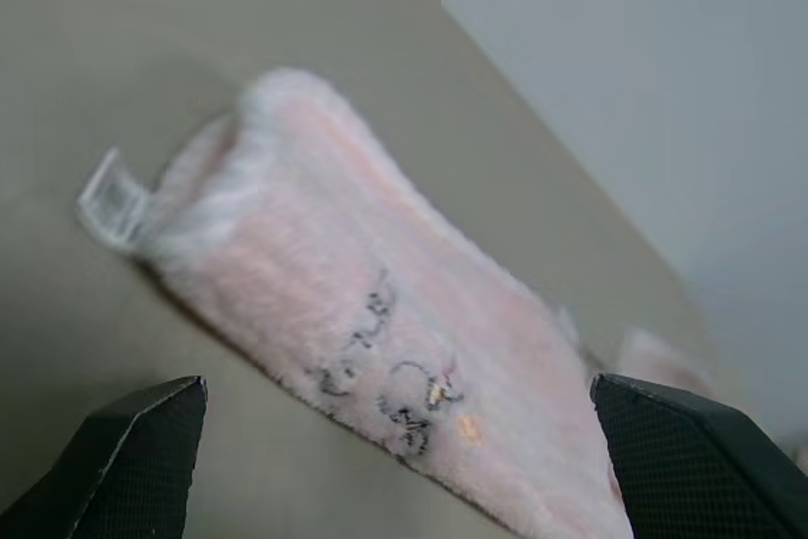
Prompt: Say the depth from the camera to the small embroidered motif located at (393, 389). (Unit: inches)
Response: 5.7 inches

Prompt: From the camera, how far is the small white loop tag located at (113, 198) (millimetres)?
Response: 119 millimetres

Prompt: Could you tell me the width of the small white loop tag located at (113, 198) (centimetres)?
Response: 1.3 centimetres

